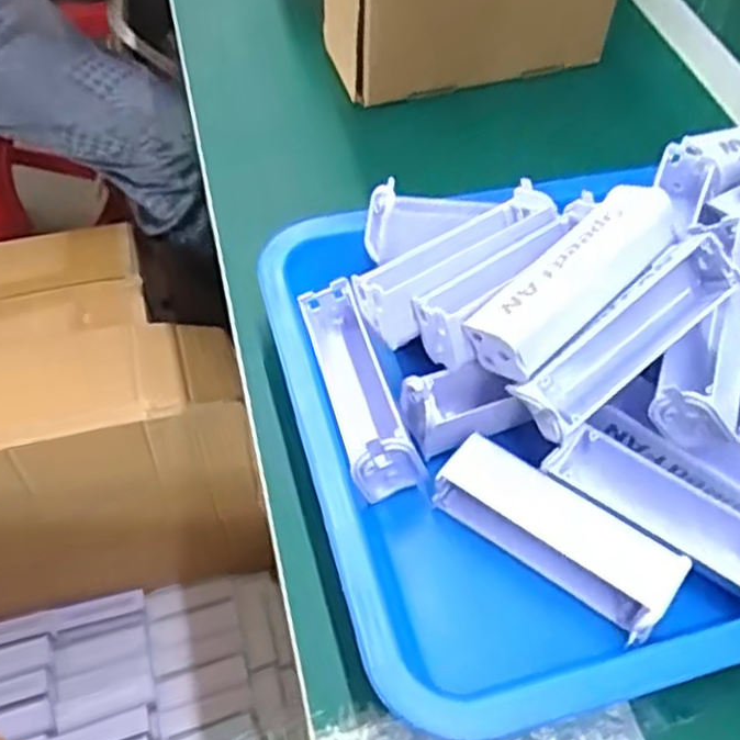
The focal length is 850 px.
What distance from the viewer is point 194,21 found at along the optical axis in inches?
24.47

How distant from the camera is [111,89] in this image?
958 mm

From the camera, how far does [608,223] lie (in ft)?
1.189

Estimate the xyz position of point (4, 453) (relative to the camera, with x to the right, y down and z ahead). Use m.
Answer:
(-0.323, 0.075, 0.770)

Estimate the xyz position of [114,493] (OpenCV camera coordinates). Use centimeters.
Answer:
(-25.7, 12.5, 87.4)

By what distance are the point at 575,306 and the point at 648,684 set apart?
0.476ft

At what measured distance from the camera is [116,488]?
86.6 cm

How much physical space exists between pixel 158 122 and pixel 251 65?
37.0cm

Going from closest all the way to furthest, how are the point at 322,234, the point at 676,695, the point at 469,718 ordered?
the point at 469,718 < the point at 676,695 < the point at 322,234

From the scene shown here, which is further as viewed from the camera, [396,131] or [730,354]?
[396,131]

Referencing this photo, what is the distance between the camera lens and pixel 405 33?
533 mm

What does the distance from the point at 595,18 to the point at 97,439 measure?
55.0 centimetres

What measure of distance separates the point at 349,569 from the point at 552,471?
0.094 metres

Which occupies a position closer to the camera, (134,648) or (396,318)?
(396,318)

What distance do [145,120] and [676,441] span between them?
73.8 cm

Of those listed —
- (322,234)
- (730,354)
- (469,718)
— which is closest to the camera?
(469,718)

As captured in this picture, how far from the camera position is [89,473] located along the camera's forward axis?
833mm

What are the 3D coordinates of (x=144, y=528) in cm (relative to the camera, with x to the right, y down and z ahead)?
(-24.3, 17.2, 93.0)

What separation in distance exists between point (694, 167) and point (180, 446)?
0.561 m

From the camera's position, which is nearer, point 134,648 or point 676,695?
point 676,695

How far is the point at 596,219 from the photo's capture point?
1.196 ft

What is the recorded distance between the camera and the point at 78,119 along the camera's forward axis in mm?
953

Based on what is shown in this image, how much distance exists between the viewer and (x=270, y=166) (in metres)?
0.554
